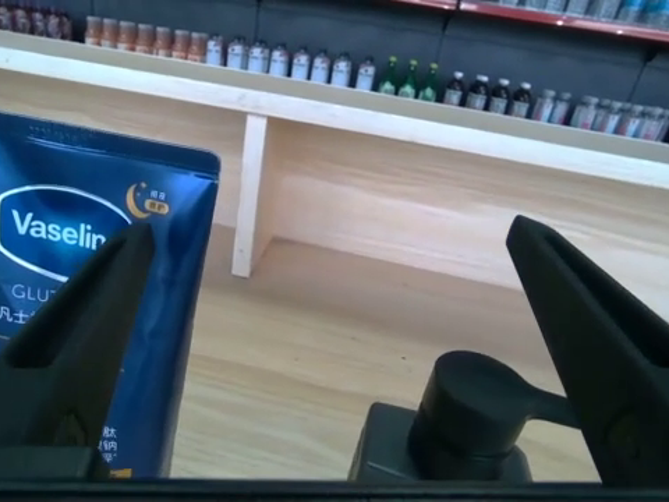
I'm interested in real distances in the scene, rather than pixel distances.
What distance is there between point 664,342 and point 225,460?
239mm

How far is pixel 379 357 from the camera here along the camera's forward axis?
367 millimetres

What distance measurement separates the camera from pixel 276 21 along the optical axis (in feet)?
6.430

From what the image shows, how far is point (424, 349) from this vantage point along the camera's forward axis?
1.264ft

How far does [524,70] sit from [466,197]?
1.678 metres

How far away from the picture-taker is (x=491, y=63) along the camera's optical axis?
1.883 metres

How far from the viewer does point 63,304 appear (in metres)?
0.085

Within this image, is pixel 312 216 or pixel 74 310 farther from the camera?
pixel 312 216

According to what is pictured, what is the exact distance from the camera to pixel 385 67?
1.960 m

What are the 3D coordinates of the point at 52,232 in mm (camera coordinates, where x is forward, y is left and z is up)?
(130, 84, 6)

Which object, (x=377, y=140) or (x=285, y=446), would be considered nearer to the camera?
(x=285, y=446)

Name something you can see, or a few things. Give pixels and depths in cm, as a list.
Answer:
- blue tube (24, 175): 12.5 cm

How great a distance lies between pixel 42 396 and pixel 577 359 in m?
0.100

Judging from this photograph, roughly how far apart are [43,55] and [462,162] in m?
0.407

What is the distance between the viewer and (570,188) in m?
0.448

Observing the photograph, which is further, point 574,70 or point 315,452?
point 574,70

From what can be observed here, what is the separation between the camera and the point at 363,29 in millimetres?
1911

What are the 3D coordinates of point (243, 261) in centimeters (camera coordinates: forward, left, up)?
(43.0, 8.7, -1.0)
